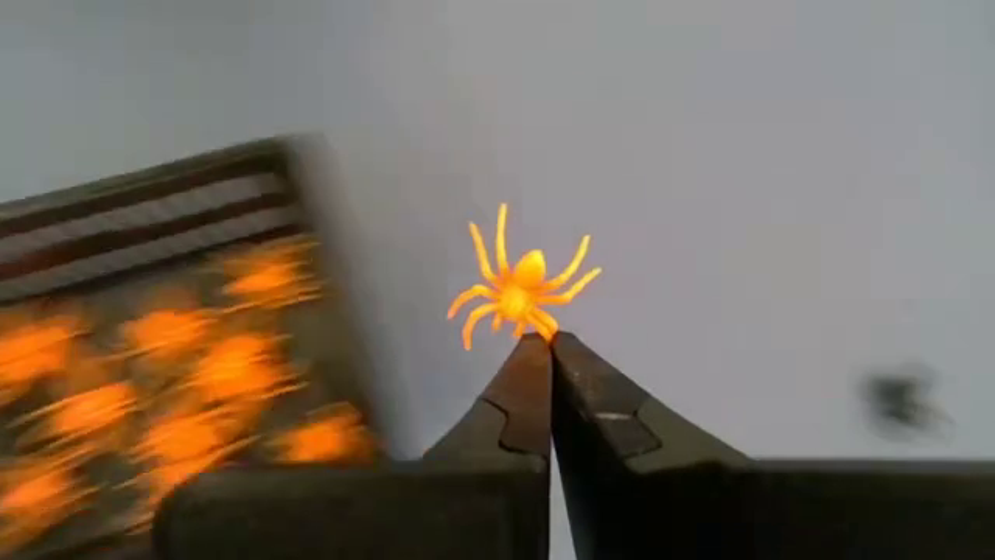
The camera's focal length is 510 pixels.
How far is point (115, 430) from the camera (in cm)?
17.0
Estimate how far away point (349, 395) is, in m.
0.183
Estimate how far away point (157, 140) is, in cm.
18.9
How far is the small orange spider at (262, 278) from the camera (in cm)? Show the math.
True span: about 2.8 cm
Edges: (223, 288), (302, 269)
Apparent span = sqrt((302 - 223)^2 + (288 - 269)^2) = 81 px
Depth = focal length * true span / apparent span = 510 * 2.8 / 81 = 17.6 cm
